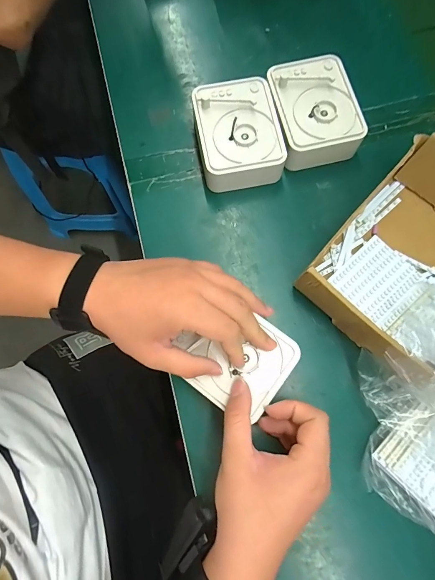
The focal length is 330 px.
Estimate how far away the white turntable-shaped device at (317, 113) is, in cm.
42.0
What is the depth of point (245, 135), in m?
0.39
